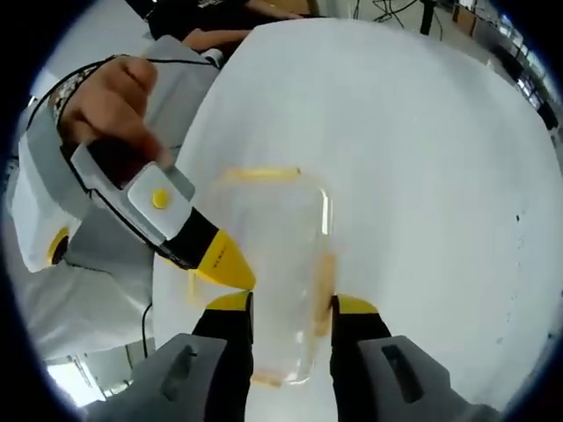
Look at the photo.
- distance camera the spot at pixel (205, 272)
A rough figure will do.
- Looks like 8 cm.
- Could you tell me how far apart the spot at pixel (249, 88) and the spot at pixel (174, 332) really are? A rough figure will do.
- About 43 cm apart.
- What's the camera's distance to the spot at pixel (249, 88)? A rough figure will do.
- About 26 cm from the camera.
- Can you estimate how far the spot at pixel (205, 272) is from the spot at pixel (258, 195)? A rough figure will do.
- They're about 15 cm apart.
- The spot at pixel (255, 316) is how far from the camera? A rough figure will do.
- Roughly 19 cm from the viewpoint.
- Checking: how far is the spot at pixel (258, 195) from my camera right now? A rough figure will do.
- It's roughly 22 cm from the lens.
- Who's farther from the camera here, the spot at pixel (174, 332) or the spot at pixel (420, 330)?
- Probably the spot at pixel (174, 332).
